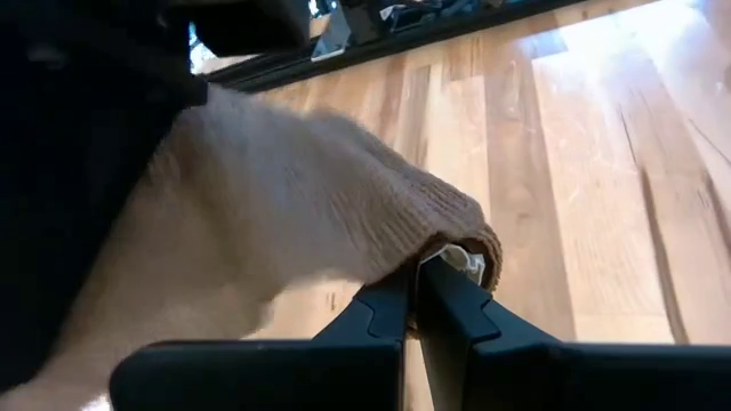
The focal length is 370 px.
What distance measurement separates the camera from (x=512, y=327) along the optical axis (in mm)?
63

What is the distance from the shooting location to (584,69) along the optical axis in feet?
1.046

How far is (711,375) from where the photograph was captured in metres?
0.034

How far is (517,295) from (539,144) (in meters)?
0.129

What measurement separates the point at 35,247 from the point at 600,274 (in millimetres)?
252

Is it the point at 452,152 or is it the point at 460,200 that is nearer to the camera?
the point at 460,200

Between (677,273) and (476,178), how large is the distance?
14.0cm

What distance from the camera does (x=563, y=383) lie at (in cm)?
3.5

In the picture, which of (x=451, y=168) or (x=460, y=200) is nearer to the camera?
(x=460, y=200)

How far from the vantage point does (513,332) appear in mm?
61

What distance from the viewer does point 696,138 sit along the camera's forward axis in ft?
0.795

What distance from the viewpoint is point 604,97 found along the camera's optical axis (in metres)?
0.292

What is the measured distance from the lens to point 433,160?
326mm

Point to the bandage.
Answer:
[287, 206]

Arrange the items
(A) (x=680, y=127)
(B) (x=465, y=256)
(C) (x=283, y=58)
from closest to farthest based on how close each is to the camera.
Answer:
(B) (x=465, y=256), (A) (x=680, y=127), (C) (x=283, y=58)

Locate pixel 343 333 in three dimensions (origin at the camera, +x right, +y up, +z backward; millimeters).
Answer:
(-4, -21, -62)

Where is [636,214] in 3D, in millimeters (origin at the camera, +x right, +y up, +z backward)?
(168, -3, -229)

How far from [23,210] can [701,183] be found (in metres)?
0.313
